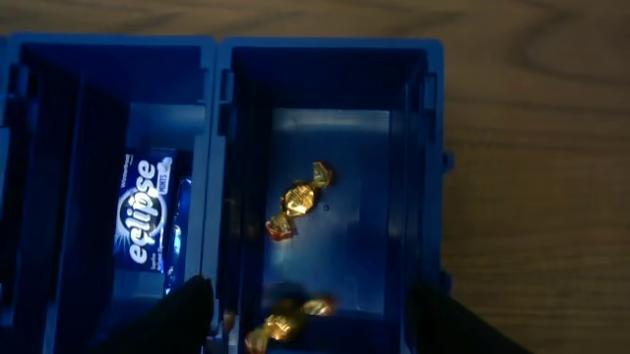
Would you say the blue gum pack located at (x=148, y=221) is left or right of the gripper? -> Left
Would you say the gold candy located at (x=283, y=322) is left or right of the gripper? -> Left
Tell me the along-axis distance from the gripper's tips to the blue gum pack located at (x=148, y=221). -> 8.0 cm
What's the approach distance from the fingertips to the gold candy located at (x=283, y=322)? -> 5.2 cm
